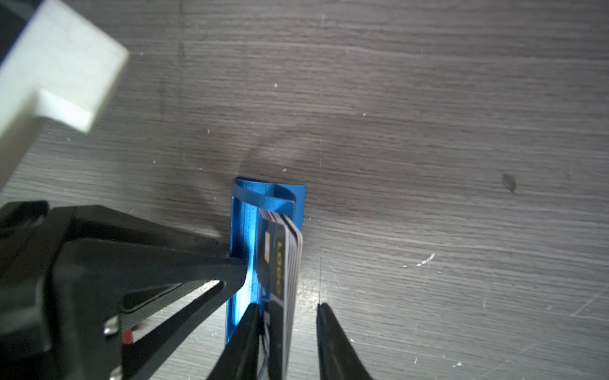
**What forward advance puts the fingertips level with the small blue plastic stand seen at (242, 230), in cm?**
The small blue plastic stand seen at (242, 230): 4.1 cm.

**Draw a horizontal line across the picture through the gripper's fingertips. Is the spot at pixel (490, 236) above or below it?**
The spot at pixel (490, 236) appears above the gripper's fingertips in the picture.

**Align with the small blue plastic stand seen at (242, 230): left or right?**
Left, judging by the image.

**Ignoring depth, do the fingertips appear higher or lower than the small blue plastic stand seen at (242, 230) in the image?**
The fingertips are lower in the image.

